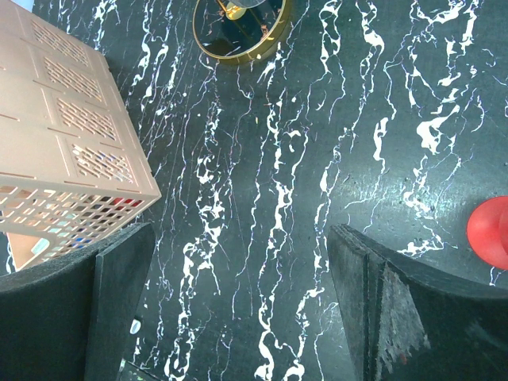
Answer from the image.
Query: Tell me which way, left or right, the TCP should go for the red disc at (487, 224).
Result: Right
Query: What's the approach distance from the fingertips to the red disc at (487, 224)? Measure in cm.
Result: 9 centimetres
